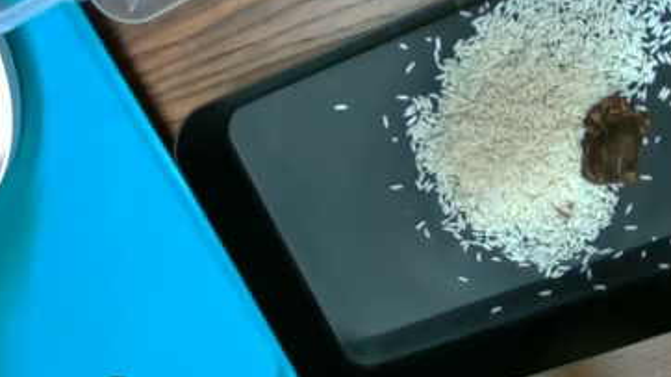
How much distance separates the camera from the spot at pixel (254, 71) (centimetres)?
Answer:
31.2 cm.
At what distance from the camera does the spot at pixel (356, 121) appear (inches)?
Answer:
12.1 in.
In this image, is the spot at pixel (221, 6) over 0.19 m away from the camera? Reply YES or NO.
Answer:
YES.
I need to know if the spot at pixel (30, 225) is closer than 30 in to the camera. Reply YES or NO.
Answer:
YES.
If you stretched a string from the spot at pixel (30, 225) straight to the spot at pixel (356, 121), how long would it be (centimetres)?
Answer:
19.6 cm.
